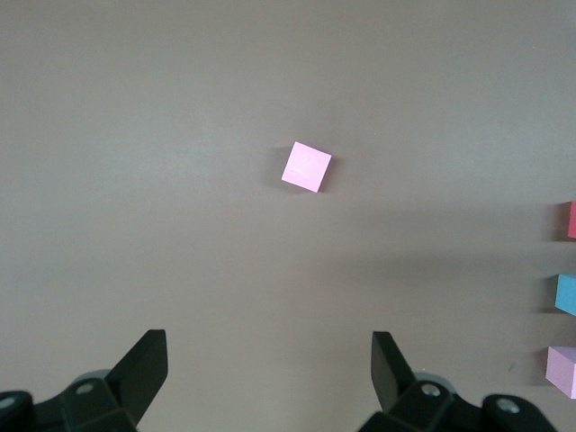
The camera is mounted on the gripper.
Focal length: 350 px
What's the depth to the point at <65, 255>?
About 25.2 inches.

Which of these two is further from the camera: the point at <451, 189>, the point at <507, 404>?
The point at <451, 189>.

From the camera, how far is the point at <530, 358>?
About 24.4 inches.

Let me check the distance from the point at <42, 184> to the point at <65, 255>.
About 5.3 inches.

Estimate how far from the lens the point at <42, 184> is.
About 24.7 inches.

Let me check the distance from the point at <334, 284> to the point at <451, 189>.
About 10.2 inches.

